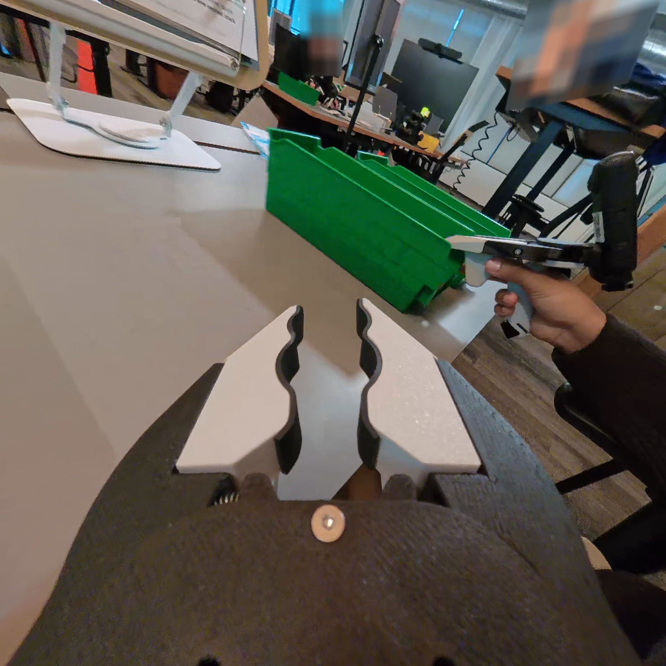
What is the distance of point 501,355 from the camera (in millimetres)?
1908

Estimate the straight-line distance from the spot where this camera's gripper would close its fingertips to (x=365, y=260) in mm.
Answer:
213

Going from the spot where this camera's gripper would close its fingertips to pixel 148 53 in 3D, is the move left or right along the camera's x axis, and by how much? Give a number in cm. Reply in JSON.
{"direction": "left", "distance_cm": 20.8}

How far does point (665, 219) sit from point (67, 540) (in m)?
3.111

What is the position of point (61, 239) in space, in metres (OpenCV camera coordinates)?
(-0.227, -0.079, 0.234)

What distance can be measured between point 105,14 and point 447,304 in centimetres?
49.9

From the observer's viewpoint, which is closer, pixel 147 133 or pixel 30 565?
pixel 30 565

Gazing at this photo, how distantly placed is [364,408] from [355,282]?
304mm

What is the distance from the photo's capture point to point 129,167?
36.3 cm

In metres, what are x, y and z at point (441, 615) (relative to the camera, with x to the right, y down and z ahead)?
(0.016, 0.041, 0.040)

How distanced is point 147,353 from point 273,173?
29.7 centimetres

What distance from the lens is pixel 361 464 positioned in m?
0.190

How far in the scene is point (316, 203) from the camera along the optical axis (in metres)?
0.355

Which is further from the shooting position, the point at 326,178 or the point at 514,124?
the point at 514,124

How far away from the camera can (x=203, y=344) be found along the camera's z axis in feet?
0.697

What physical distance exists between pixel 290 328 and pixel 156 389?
0.389ft

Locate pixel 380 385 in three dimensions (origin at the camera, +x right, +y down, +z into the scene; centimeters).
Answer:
(1.4, 1.6, 8.5)

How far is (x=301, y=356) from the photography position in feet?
0.788

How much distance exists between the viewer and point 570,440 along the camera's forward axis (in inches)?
60.02

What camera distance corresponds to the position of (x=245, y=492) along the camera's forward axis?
2.32 inches

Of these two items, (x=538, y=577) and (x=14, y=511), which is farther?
(x=14, y=511)

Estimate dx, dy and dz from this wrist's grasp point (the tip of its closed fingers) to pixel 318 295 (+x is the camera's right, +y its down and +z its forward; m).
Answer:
(-0.016, -0.028, 0.163)

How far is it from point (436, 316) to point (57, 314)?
382 mm

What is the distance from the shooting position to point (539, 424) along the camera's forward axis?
59.91 inches

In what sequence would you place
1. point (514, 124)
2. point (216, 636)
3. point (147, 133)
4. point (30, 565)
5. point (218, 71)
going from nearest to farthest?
point (216, 636) < point (30, 565) < point (218, 71) < point (147, 133) < point (514, 124)

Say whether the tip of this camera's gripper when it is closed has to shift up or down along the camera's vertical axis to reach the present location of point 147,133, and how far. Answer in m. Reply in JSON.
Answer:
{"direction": "up", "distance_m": 0.301}

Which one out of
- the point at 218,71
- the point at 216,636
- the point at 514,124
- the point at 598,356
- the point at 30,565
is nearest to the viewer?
the point at 216,636
